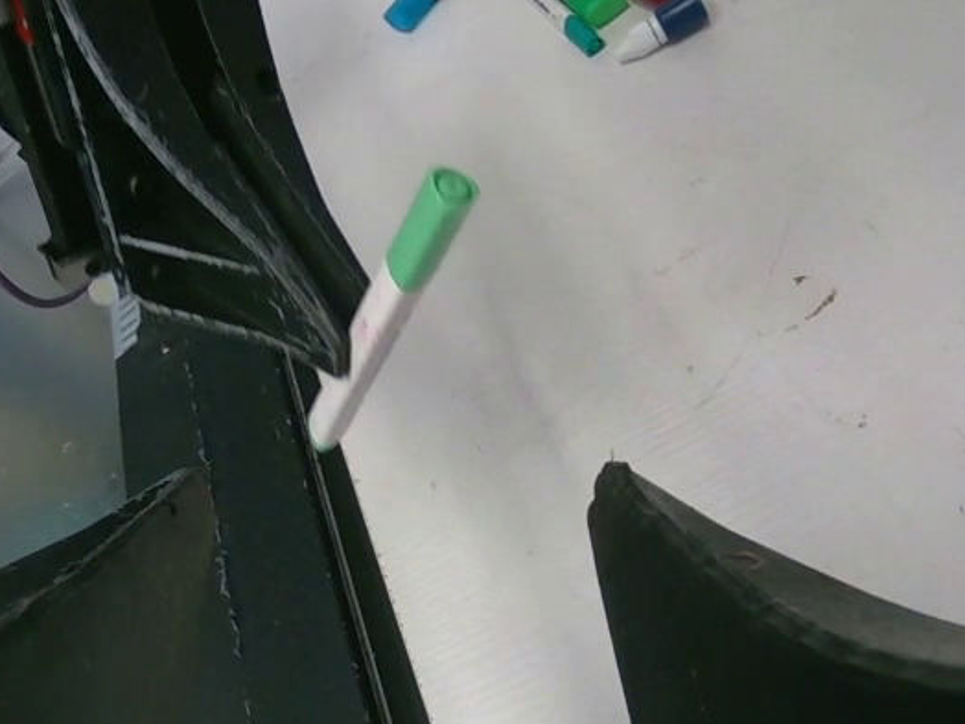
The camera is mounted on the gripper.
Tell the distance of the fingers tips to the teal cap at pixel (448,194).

2.5 in

